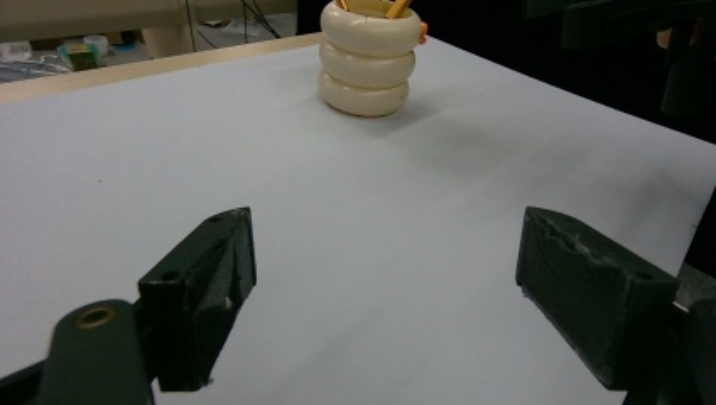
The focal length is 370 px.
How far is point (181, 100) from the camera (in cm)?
37.8
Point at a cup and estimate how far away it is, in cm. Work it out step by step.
Location: (367, 53)
Edge pixels: (319, 55), (413, 60)
Apparent size = √((413 - 319)² + (60 - 55)²) = 94 px
Actual size ≈ 9.6 cm
Distance = focal length · actual size / apparent size = 370 · 9.6 / 94 = 37.8 cm
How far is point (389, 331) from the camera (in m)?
0.211
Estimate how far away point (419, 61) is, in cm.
55.0
